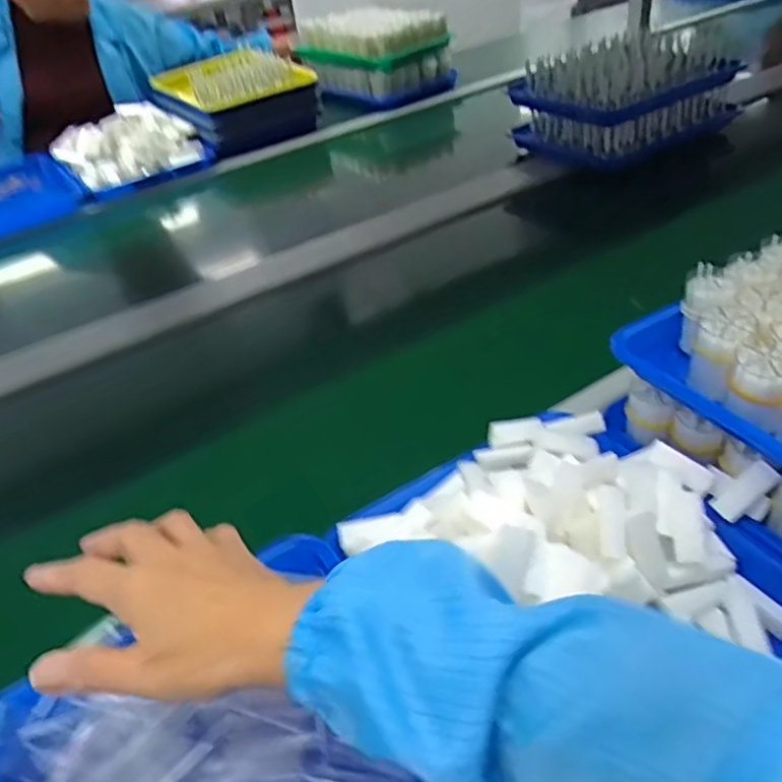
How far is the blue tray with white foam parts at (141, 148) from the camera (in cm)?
124.6
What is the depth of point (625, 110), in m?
1.037
